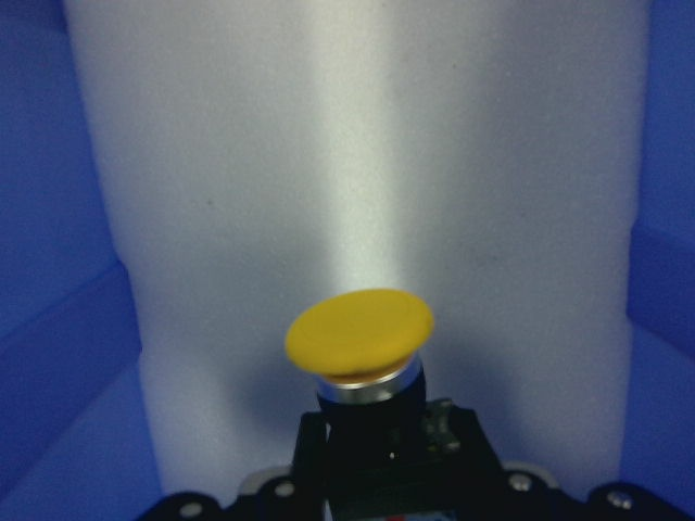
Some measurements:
Q1. By how much, and which way, is the yellow button off to the side of the gripper, in meters? Tell me briefly.
A1. Around 0.010 m to the left.

